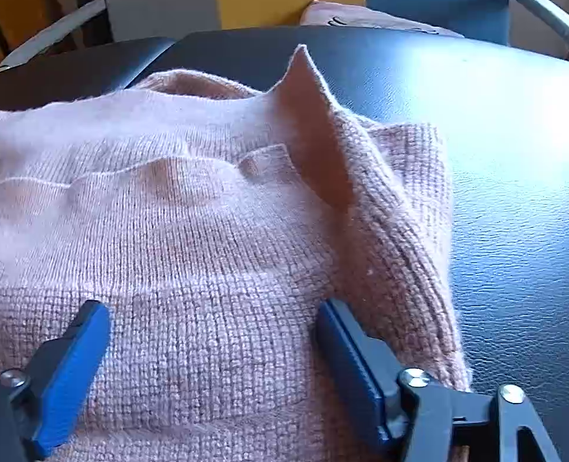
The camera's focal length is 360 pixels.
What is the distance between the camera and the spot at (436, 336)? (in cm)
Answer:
9.9
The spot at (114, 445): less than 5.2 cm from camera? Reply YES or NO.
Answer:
NO
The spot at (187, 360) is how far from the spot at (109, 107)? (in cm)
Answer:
18.7
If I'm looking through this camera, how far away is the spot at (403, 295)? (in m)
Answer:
0.108
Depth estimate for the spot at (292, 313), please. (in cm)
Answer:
11.5
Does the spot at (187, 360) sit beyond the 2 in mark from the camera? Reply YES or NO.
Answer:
YES
